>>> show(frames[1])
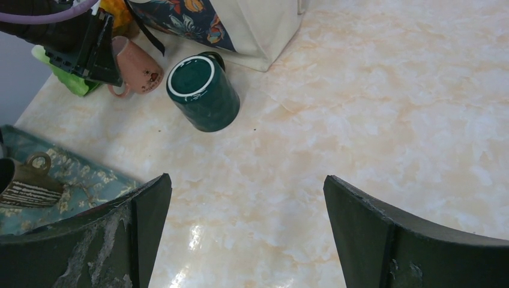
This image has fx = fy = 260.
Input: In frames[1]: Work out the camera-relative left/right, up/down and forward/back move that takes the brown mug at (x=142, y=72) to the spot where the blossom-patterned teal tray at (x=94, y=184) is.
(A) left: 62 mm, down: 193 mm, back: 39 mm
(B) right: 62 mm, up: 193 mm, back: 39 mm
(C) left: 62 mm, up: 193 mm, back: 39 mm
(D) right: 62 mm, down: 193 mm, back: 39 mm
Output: A
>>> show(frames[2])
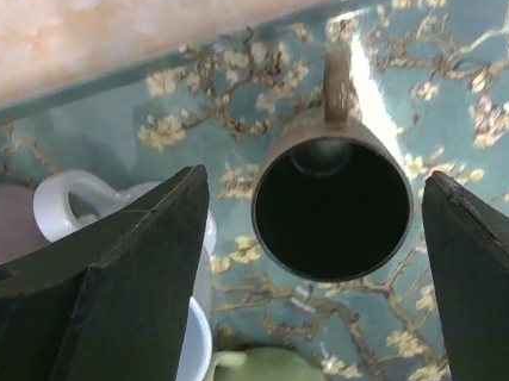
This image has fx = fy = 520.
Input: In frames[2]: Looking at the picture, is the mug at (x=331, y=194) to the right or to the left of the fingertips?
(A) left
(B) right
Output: B
